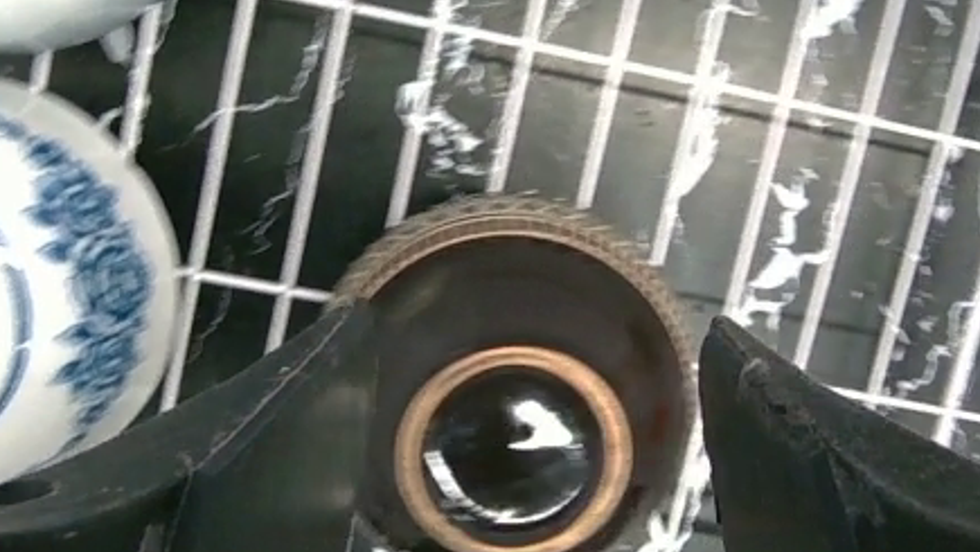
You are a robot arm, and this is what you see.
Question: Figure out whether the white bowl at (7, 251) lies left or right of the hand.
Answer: left

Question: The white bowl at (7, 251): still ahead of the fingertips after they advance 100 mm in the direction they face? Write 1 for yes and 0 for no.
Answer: 0

